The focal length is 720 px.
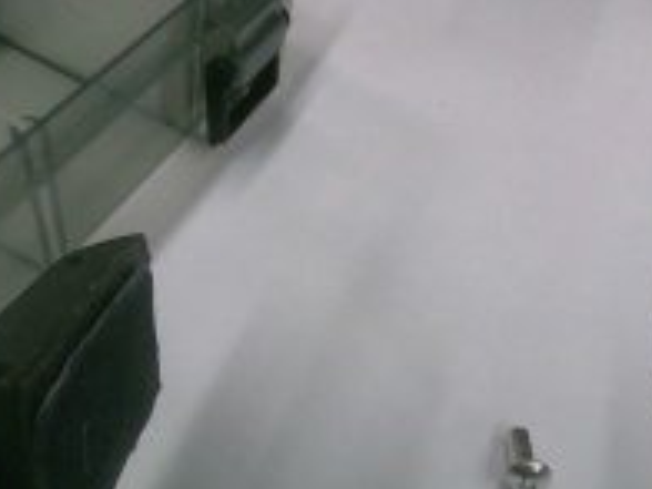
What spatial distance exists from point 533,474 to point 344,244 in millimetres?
63

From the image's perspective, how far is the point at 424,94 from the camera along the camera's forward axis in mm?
198

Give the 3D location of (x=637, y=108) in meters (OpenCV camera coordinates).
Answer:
(0.092, -0.040, 0.211)

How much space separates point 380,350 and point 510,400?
0.028 metres

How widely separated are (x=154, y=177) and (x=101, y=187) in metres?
0.023

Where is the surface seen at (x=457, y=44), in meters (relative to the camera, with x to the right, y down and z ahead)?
(0.039, -0.060, 0.215)

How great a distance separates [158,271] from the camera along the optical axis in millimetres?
151

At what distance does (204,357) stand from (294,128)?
0.223 ft

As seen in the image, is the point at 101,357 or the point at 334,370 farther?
the point at 334,370

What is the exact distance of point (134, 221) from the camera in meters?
0.157

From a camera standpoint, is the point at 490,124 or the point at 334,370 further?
the point at 490,124

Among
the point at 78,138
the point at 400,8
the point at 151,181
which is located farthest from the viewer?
the point at 400,8

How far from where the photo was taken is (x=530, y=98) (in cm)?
20.5

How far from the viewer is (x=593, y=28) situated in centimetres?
23.2

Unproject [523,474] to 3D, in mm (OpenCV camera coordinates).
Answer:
(36, 42, 131)

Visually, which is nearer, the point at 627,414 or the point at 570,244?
the point at 627,414

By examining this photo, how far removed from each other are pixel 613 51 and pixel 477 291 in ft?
0.370

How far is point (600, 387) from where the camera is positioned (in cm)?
15.2

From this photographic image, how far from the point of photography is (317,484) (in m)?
0.130

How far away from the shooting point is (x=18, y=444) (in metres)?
0.061

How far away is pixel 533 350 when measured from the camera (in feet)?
0.507

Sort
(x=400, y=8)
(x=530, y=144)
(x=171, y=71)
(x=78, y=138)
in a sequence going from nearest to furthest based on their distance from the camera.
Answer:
(x=78, y=138) < (x=171, y=71) < (x=530, y=144) < (x=400, y=8)

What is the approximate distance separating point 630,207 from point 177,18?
123 mm
